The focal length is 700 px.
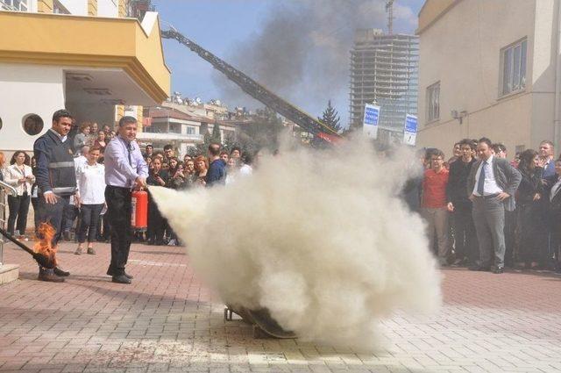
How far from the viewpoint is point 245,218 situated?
538 centimetres

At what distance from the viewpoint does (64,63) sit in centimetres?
1734

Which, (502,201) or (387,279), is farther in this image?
(502,201)

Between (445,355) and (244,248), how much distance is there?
1769 mm

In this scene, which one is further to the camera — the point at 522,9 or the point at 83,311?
the point at 522,9

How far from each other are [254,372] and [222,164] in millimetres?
7039

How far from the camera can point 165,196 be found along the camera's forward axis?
6.46 m

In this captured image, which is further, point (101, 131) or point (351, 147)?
point (101, 131)

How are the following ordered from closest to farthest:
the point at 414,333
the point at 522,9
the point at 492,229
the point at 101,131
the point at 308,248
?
the point at 308,248 < the point at 414,333 < the point at 492,229 < the point at 101,131 < the point at 522,9

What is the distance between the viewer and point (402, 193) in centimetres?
575

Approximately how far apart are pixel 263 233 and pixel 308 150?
0.73 m

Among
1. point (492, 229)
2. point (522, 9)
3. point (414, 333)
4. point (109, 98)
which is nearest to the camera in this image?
point (414, 333)

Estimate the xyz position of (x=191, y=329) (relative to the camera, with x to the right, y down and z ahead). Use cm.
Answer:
(-77, 124, 611)

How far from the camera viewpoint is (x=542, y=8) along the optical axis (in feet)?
60.4

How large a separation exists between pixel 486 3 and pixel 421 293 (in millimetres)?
16169

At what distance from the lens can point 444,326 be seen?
662 centimetres

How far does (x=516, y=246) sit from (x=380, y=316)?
783 centimetres

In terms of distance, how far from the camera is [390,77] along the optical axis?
7.11 meters

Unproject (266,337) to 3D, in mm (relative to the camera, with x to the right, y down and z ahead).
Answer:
(-118, 1230, 5742)

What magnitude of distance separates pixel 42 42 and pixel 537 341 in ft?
47.3

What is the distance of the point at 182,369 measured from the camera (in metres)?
4.82

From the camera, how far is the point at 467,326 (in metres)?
6.71

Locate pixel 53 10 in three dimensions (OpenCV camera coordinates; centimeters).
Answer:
(-719, -556, 2233)
